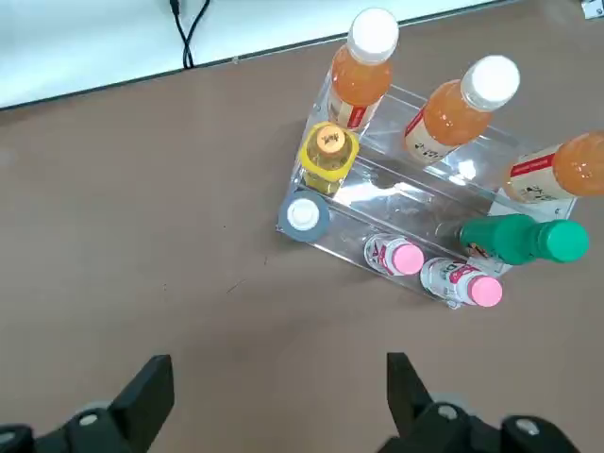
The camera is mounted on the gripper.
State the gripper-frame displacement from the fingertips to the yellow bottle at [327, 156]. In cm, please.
Right by 3.3 centimeters, up by 10.2 centimeters and forward by 23.5 centimeters

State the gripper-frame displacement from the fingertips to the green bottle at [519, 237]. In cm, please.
Right by 26.2 centimeters, up by 1.2 centimeters and forward by 27.6 centimeters

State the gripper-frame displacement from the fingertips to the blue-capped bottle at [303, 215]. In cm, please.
Right by 0.8 centimeters, up by 3.5 centimeters and forward by 30.5 centimeters

